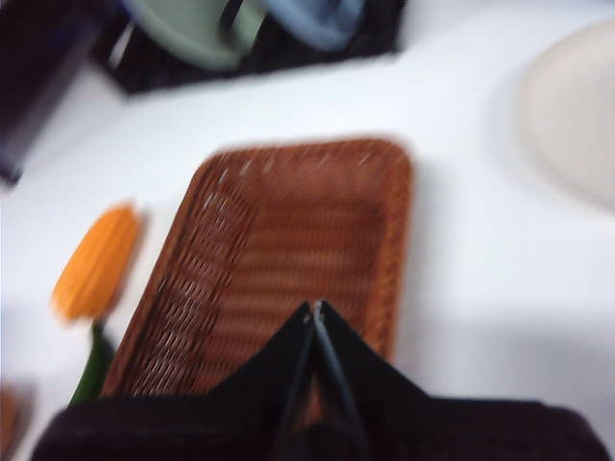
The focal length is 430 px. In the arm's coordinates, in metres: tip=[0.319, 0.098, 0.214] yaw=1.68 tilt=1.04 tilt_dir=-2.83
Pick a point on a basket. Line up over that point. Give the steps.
Basket: pixel (289, 250)
Where the gripper would land: (407, 438)
Offset right in the picture ≈ -0.083 m
Offset up in the picture ≈ 0.153 m
Picture right, in the arm's axes = (cos(yaw), sin(yaw)) = (cos(1.68), sin(1.68)) = (-0.109, 0.994)
Picture up, in the arm's axes = (-sin(yaw), cos(yaw)) = (-0.994, -0.109)
Move = offset right × picture right + offset up × picture up = -0.083 × (-0.109, 0.994) + 0.153 × (-0.994, -0.109) = (-0.143, -0.099) m
Target = tip + move = (0.319, 0.098) + (-0.143, -0.099) = (0.176, -0.001) m
Length of the move = √((-0.143)² + (-0.099)²) = 0.174 m
Lined up before moving (within 0.02 m)? 0.174 ≥ 0.02, so no
